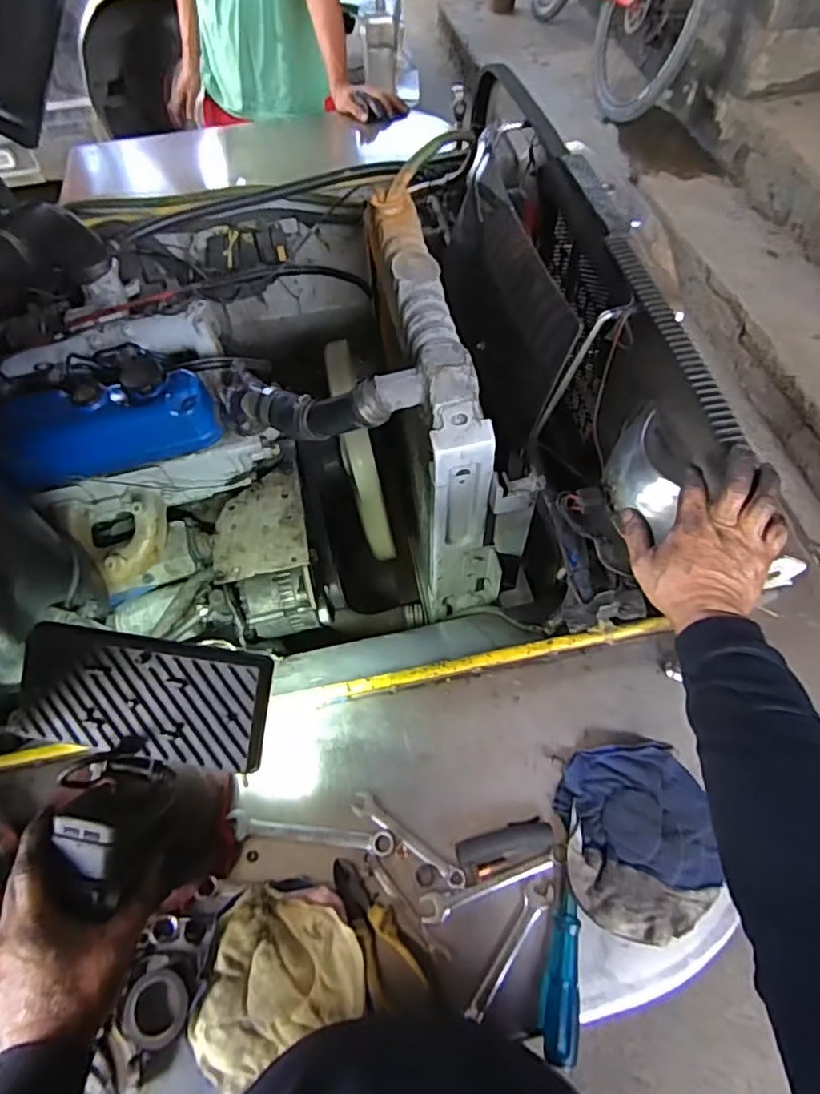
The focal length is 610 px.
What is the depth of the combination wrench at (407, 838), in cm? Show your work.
Opposite edges: (353, 797), (465, 884)
Real size across the view ≈ 13.6 cm
Apparent size = √((465 − 353)² + (884 − 797)²) = 142 px
Distance from the camera = focal length × real size ÷ apparent size = 610 × 13.6 ÷ 142 = 58.4 cm
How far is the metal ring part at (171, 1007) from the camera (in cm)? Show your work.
Opposite edges: (154, 970), (154, 1052)
Real size across the view ≈ 7.1 cm
Apparent size = 1052 − 970 = 82 px
Distance from the camera = focal length × real size ÷ apparent size = 610 × 7.1 ÷ 82 = 52.8 cm
